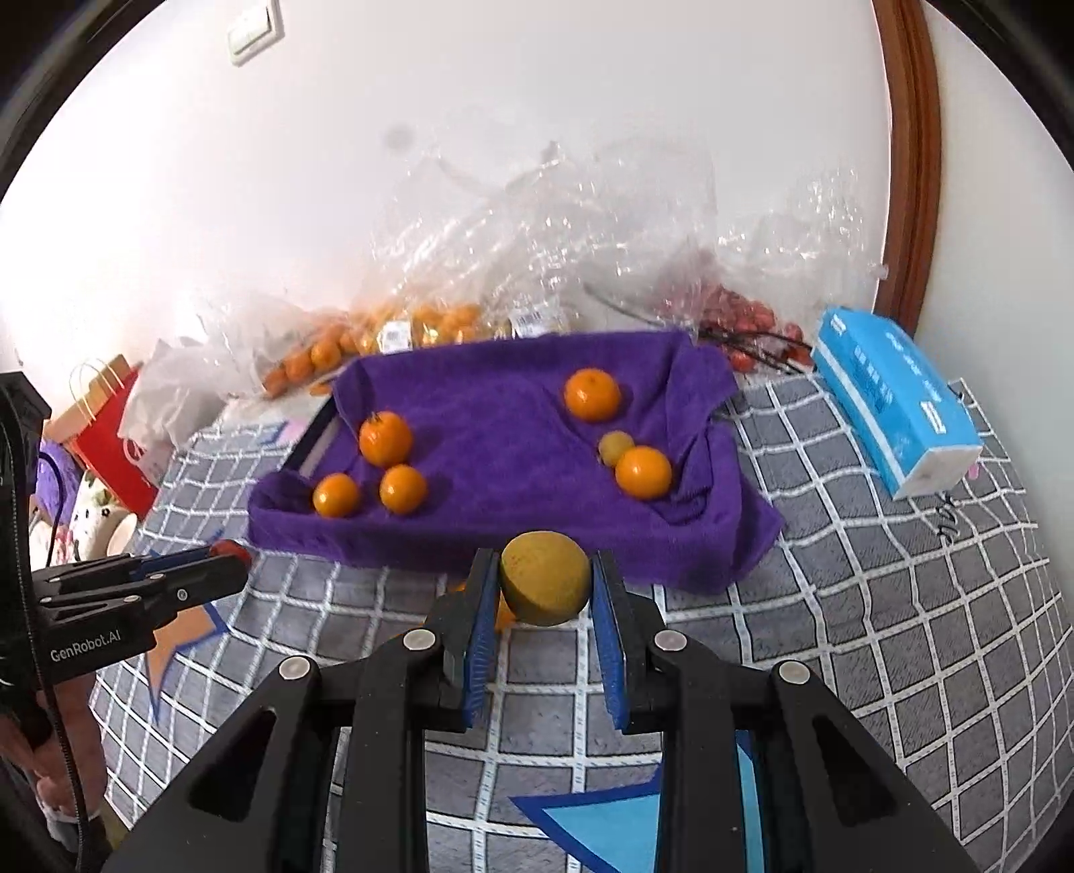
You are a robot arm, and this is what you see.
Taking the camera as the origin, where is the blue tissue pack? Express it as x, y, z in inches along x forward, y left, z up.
(9.0, -9.6, 3.1)
